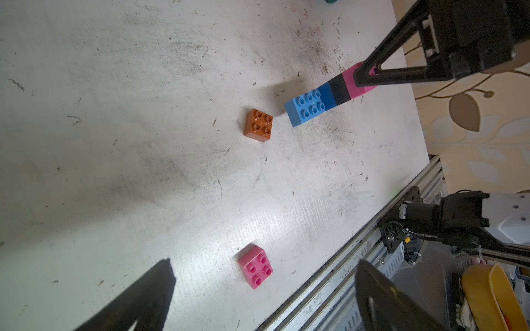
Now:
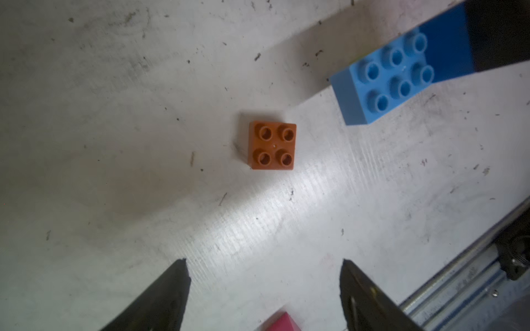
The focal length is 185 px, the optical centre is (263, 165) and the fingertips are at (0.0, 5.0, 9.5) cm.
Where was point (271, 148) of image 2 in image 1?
[260, 124]
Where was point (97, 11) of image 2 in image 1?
[183, 39]
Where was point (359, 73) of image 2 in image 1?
[296, 101]
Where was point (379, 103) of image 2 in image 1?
[305, 114]
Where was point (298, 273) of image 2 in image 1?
[266, 215]
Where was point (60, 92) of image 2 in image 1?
[153, 66]
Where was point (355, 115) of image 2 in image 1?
[296, 119]
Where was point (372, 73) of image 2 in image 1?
[301, 102]
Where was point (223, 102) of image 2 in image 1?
[235, 99]
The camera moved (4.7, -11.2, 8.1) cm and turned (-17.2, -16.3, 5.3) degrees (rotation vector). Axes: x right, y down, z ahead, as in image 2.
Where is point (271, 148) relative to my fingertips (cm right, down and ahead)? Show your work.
Same point in image 1: (260, 124)
Lens distortion: small
Without the rotation = (260, 124) rotated by (17.2, 16.3, -5.3) degrees = (310, 54)
Parallax in y = 54 - 148 = -94 px
Pixels from centre = 54 - 165 = -111 px
Depth = (focal length * move down - pixels from centre * move ahead) / parallax = (185 * (-11.2) - (-111) * 8.1) / (-94) = (-2072 - (-899.1)) / (-94) = -1172.9 / (-94) = 12.5 cm
Right of the camera = (x - centre x) * depth / focal length = (271 - 263) * 12.5 / 185 = 0.5 cm
Down from the camera = (y - centre y) * depth / focal length = (148 - 165) * 12.5 / 185 = -1.1 cm
Offset = (right, down, depth) - fingertips = (0.5, -1.1, 12.5) - (0.0, 5.0, 9.5) = (0.5, -6.1, 3.0) cm
Between the fingers? no
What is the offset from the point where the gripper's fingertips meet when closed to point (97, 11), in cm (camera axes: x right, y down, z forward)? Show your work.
Same point in image 1: (183, 39)
Lens distortion: small
Without the rotation = (183, 39) rotated by (17.2, 16.3, -5.3) degrees = (211, -37)
Parallax in x = 211 - 97 = 114 px
Pixels from centre = 211 - 263 = -52 px
Depth = (focal length * move right - pixels from centre * move ahead) / parallax = (185 * 4.7 - (-52) * 8.1) / 114 = (869.5 - (-421.2)) / 114 = 1290.7 / 114 = 11.3 cm
Right of the camera ≈ -10.2 cm
Down from the camera ≈ -8.9 cm
Offset = (right, down, depth) - fingertips = (-10.2, -8.9, 11.3) - (0.0, 5.0, 9.5) = (-10.2, -13.9, 1.8) cm
Between the fingers? no
